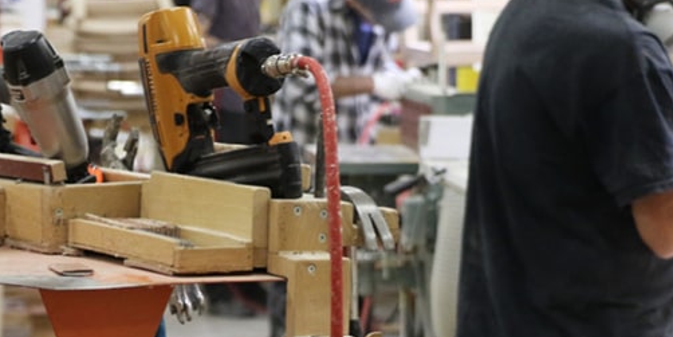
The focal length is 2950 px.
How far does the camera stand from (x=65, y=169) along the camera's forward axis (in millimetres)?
4158

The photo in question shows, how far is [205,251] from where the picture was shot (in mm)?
3692

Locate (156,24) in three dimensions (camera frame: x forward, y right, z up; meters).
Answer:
(4.24, -0.26, 0.21)

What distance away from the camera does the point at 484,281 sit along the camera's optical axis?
5.13m

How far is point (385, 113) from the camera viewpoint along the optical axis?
36.1 ft

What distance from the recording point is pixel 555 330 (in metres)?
4.89

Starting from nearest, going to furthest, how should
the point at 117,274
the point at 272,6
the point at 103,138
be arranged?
the point at 117,274, the point at 103,138, the point at 272,6

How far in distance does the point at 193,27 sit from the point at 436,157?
320cm

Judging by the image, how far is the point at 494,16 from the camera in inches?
334

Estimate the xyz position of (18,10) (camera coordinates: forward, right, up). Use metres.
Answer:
(12.29, -1.32, 0.66)

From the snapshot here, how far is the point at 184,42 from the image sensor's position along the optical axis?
4.23 m

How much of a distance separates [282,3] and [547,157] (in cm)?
1220

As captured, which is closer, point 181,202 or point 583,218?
point 181,202

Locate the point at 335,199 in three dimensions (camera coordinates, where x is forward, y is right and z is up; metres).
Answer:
(3.63, 0.00, -0.04)

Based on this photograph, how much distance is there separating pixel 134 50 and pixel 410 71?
6.91 feet

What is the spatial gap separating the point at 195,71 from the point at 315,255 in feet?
1.71

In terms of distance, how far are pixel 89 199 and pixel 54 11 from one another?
14523 mm

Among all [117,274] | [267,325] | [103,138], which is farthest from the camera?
[267,325]

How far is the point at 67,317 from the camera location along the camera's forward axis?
3684 millimetres

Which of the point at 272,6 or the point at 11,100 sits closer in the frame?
the point at 11,100

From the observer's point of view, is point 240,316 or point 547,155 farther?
point 240,316

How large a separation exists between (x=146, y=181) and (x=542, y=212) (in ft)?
3.07

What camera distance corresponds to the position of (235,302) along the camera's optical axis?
42.6 feet
